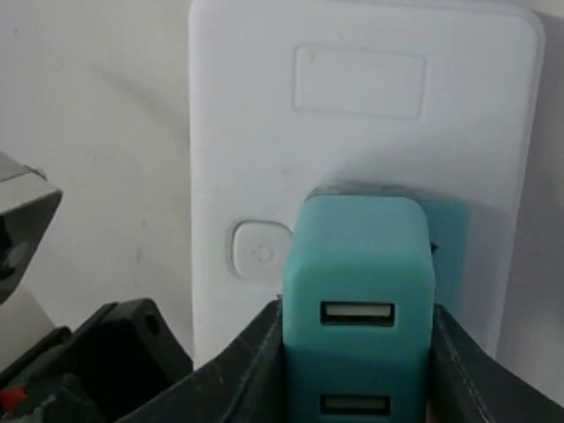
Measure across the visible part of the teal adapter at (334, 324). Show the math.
Actual size ≈ 2.6 cm
Endpoints: (283, 324), (431, 324)
Size in pixels = 431 - 283 = 148 px
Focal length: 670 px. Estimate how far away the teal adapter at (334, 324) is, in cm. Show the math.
Depth = focal length · actual size / size in pixels = 670 · 2.6 / 148 = 11.8 cm
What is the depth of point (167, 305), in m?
0.342
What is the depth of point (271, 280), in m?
0.158
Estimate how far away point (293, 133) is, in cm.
14.5
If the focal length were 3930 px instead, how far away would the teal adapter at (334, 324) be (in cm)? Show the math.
Depth = focal length · actual size / size in pixels = 3930 · 2.6 / 148 = 69.0 cm
